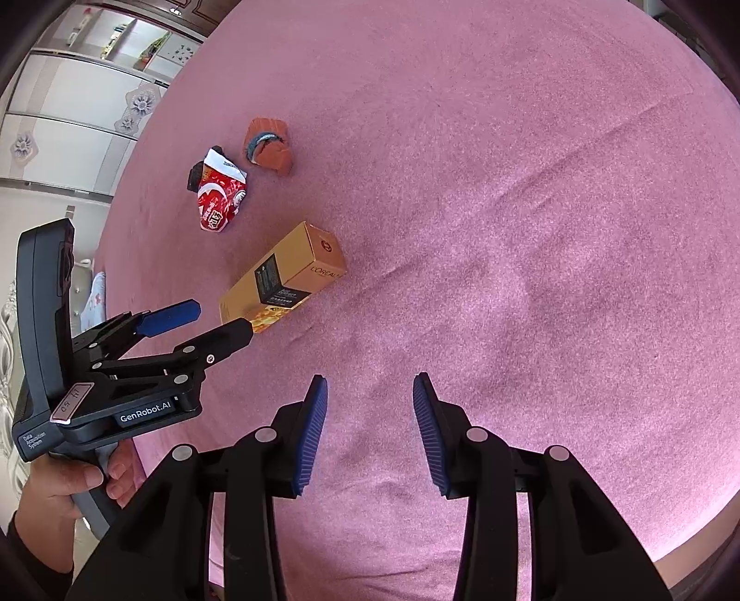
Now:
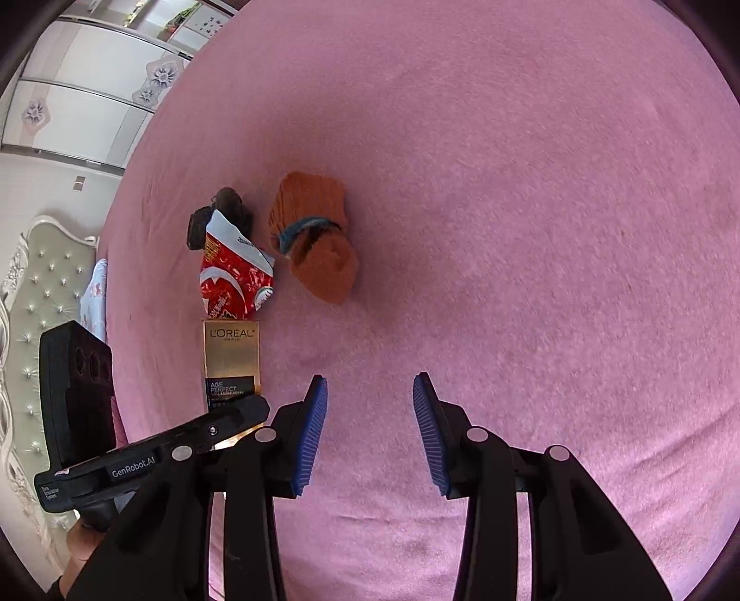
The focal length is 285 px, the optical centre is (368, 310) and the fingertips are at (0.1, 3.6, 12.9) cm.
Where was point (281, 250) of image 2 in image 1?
[249, 158]
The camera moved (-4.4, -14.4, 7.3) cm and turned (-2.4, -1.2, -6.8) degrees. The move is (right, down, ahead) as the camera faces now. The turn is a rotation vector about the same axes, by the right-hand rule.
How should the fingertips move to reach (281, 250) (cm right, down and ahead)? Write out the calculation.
Same point in image 1: (249, 158)
Lens distortion: too large to triangulate
Depth ≈ 16.4 cm
Right of the camera ≈ -5.3 cm
Down from the camera ≈ -3.6 cm
From the fingertips = (right, down, depth) − fingertips = (-5.3, -3.6, 16.4) − (0.1, 3.6, 12.9) = (-5.4, -7.2, 3.5) cm
If I closed now, would that point be between the fingertips? no
